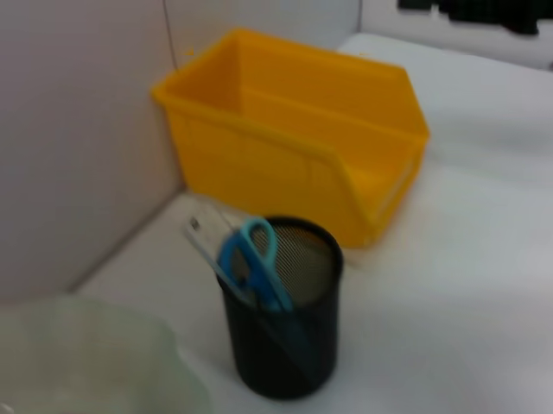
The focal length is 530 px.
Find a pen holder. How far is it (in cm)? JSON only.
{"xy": [282, 349], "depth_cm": 33.9}
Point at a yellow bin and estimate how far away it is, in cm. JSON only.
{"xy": [320, 164], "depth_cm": 41.2}
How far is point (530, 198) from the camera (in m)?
0.52
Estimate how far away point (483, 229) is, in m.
0.49
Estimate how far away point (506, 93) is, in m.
0.66
